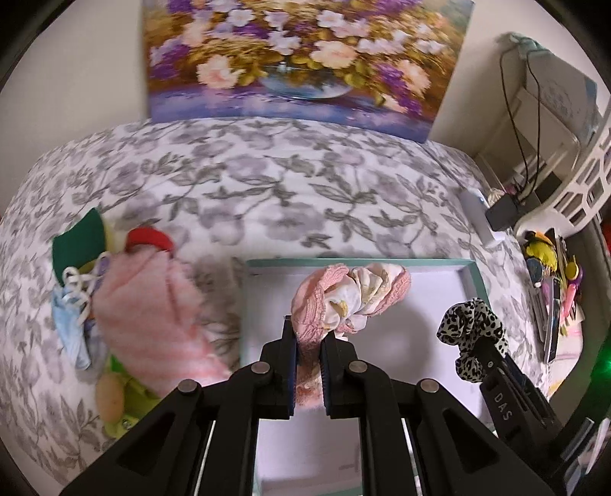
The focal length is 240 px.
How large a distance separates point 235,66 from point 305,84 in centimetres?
13.3

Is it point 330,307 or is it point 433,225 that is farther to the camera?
point 433,225

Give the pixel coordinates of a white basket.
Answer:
[572,182]

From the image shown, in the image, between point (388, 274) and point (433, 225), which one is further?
point (433, 225)

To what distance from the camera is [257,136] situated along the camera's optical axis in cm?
35.2

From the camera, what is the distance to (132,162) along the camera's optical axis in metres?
0.296

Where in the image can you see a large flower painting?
(301,57)

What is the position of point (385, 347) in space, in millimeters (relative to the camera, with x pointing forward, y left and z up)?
(223, -85, -88)

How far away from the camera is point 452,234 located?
318 mm

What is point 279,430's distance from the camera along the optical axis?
17.3 cm

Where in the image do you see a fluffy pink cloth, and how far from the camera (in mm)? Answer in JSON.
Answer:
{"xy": [153, 317], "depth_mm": 151}

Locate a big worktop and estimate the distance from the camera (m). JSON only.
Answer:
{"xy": [267, 182], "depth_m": 0.300}

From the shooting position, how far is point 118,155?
302 millimetres

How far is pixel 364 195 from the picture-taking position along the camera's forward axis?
0.319m

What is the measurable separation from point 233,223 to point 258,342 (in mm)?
140

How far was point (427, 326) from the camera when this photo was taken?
0.239 m

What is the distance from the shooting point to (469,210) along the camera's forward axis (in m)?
0.344

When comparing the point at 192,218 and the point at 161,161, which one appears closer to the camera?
the point at 192,218

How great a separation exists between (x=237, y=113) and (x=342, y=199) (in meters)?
0.278

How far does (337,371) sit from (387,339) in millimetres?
174

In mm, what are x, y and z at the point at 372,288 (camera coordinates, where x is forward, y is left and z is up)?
(115, -35, -13)
